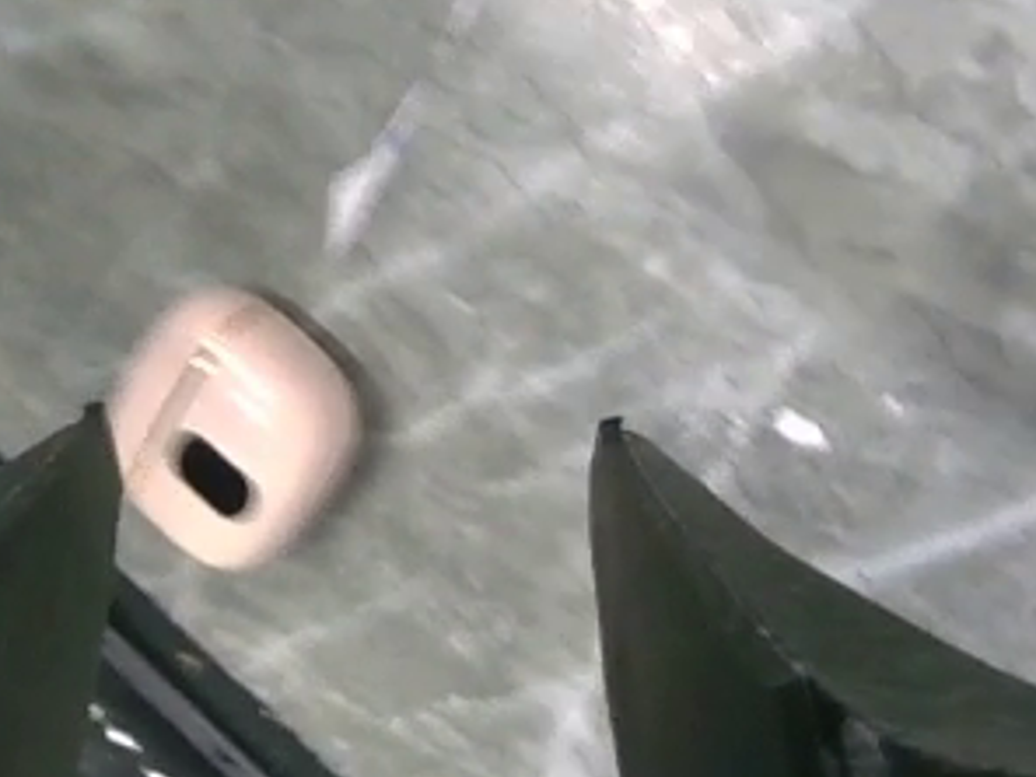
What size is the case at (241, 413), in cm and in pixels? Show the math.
Real span ≈ 5.0 cm
Opposite edges: (142, 513), (320, 335)
Apparent span = √((320 - 142)² + (513 - 335)²) = 252 px
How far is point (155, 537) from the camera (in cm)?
30.5
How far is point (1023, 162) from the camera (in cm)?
19.2
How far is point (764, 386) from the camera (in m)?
0.221
